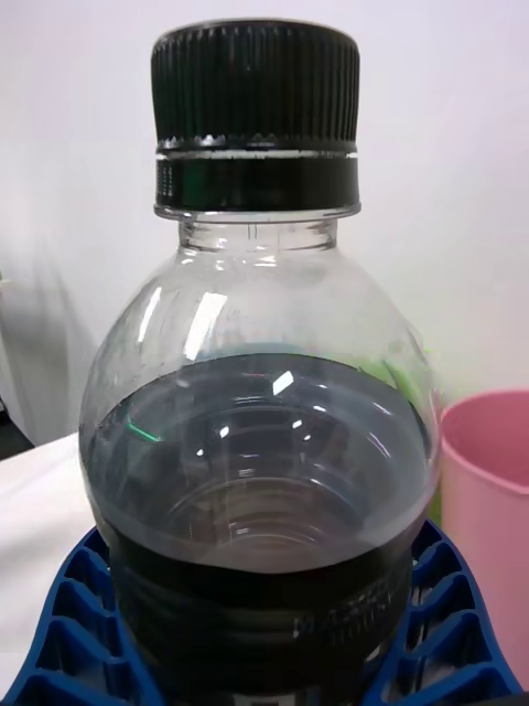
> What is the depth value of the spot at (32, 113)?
1064 mm
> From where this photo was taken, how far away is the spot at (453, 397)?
469 mm
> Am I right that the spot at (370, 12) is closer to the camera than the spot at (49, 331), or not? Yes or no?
yes
